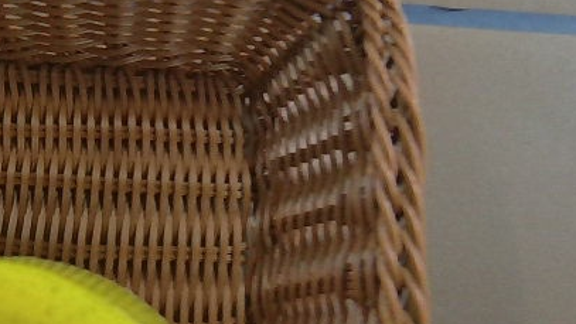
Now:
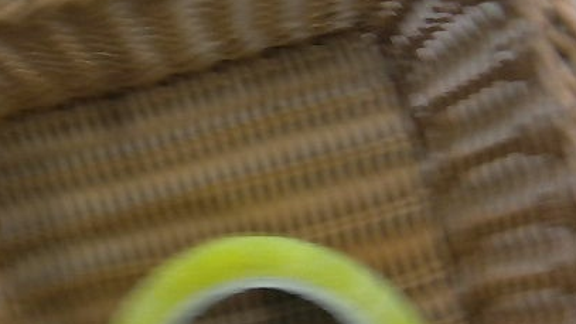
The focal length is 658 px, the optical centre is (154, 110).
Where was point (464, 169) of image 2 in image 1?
[288, 230]
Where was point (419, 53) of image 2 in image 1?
[279, 112]
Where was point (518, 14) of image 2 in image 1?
[367, 89]
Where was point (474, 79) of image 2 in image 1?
[317, 144]
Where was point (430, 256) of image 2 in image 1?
[236, 312]
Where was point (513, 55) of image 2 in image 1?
[353, 126]
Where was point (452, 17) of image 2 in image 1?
[313, 83]
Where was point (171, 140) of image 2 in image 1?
[25, 126]
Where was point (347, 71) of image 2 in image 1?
[212, 113]
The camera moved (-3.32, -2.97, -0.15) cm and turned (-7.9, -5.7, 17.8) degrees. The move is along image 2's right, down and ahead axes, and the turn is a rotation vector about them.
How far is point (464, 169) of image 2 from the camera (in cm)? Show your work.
Same point in image 1: (288, 230)
Lens distortion: small
Without the rotation = (288, 230) rotated by (7.9, 5.7, -17.8) degrees = (372, 84)
Parallax in x = 372 − 464 = -92 px
Pixels from centre = 372 − 154 = 218 px
Depth = (focal length × move right − pixels from centre × move ahead) / parallax = (658 × (-3.32) − 218 × (-0.15)) / (-92) = (-2184.56 − (-32.7)) / (-92) = -2151.86 / (-92) = 23.4 cm
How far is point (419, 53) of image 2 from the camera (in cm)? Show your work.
Same point in image 1: (279, 112)
Lens distortion: small
Without the rotation = (279, 112) rotated by (7.9, 5.7, -17.8) degrees = (330, -29)
Parallax in x = 330 − 419 = -89 px
Pixels from centre = 330 − 154 = 176 px
Depth = (focal length × move right − pixels from centre × move ahead) / parallax = (658 × (-3.32) − 176 × (-0.15)) / (-89) = (-2184.56 − (-26.4)) / (-89) = -2158.16 / (-89) = 24.2 cm
